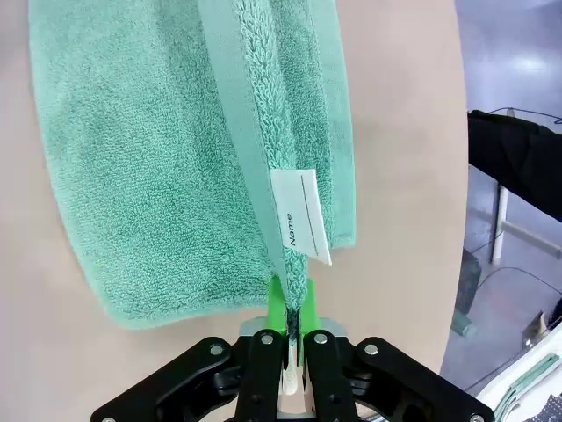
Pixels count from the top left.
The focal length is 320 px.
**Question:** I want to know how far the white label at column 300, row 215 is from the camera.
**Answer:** 0.127 m.

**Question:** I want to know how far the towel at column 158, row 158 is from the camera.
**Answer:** 0.165 m.

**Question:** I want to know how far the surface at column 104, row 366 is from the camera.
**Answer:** 0.197 m.

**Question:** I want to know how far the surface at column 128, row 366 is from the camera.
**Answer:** 0.202 m.

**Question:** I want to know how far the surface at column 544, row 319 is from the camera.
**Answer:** 2.179 m.

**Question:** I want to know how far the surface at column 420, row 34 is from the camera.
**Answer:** 0.182 m.

